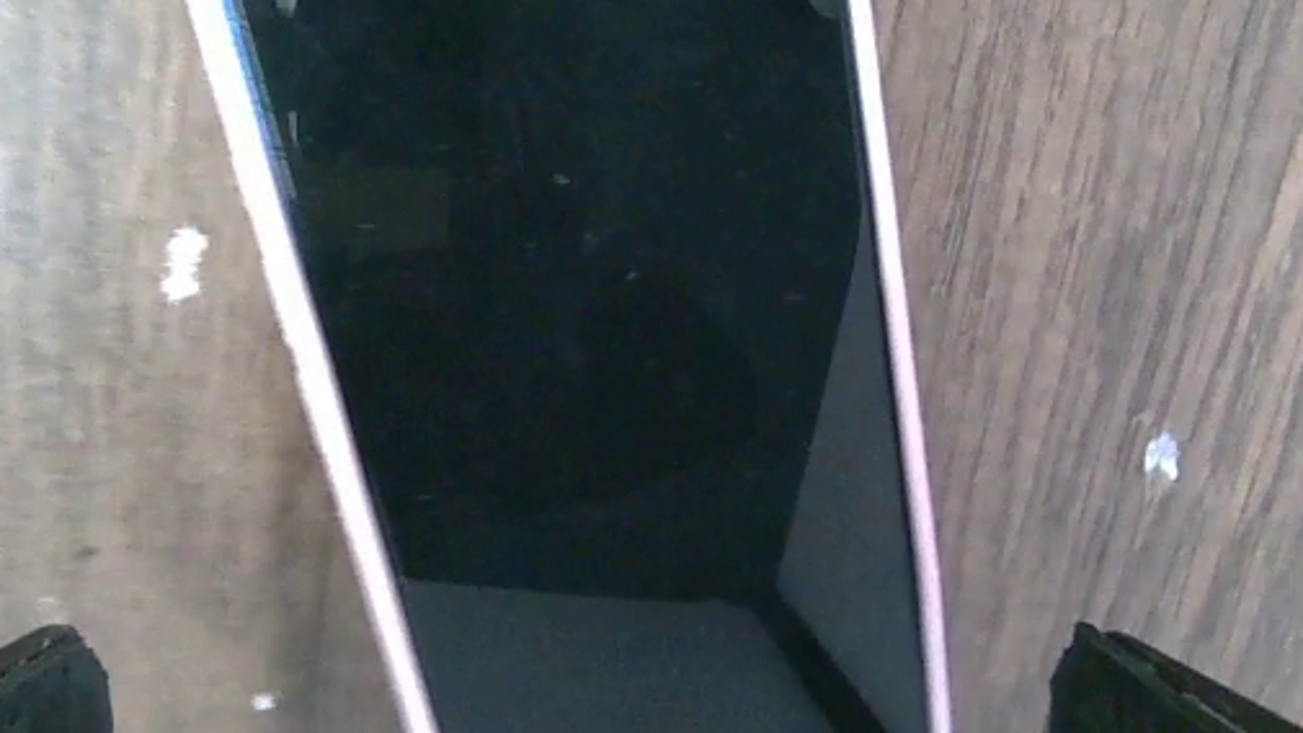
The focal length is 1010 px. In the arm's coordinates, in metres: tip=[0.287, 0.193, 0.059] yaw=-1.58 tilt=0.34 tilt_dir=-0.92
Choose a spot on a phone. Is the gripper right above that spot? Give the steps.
Phone: at (537, 37)
Going straight down, the gripper lands at: (506, 537)
Offset right in the picture ≈ 0.004 m
Offset up in the picture ≈ 0.061 m
Picture right, in the arm's axes = (cos(yaw), sin(yaw)) = (cos(-1.58), sin(-1.58)) = (-0.009, -1.000)
Picture up, in the arm's axes = (-sin(yaw), cos(yaw)) = (1.000, -0.009)
Move = offset right × picture right + offset up × picture up = 0.004 × (-0.009, -1.000) + 0.061 × (1.000, -0.009) = (0.061, -0.005) m
Goal = tip + move = (0.287, 0.193) + (0.061, -0.005) = (0.348, 0.188) m
Length of the move = √(0.061² + (-0.005)²) = 0.061 m
Lined up (within 0.02 m)? 0.061 ≥ 0.02, so no
